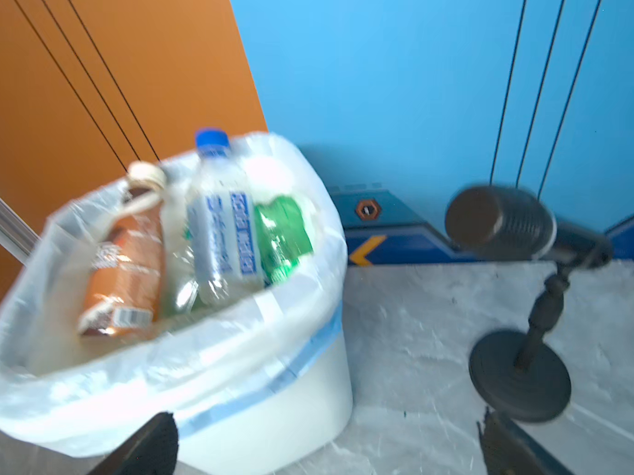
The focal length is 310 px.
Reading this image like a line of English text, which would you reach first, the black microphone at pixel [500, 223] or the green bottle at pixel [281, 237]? the green bottle
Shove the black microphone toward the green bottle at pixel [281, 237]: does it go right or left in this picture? left
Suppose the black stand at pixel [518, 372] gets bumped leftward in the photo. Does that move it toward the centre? yes
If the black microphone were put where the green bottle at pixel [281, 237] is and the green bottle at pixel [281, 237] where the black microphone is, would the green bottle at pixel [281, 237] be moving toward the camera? yes
